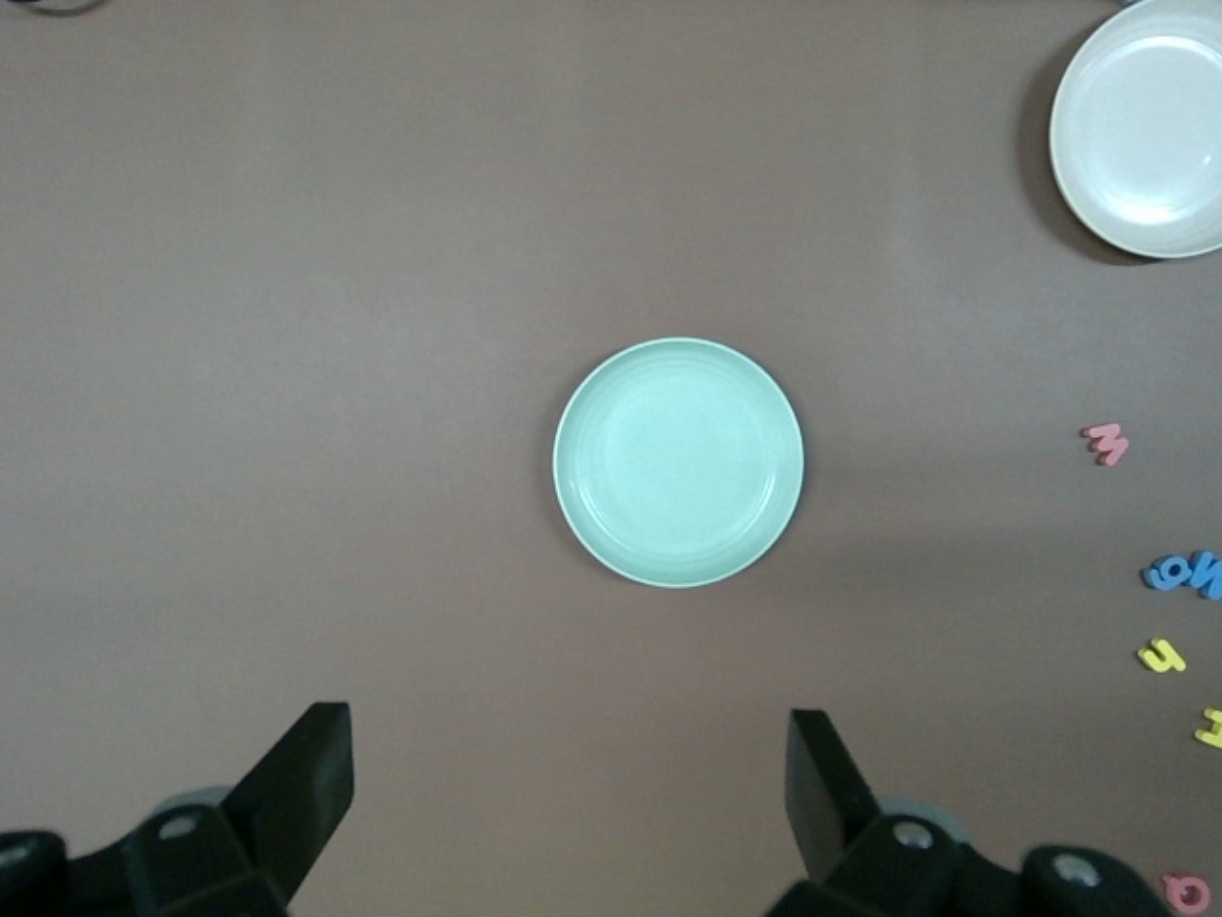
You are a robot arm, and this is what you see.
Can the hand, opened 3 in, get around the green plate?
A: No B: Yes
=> A
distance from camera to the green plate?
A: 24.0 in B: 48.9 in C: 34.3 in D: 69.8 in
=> A
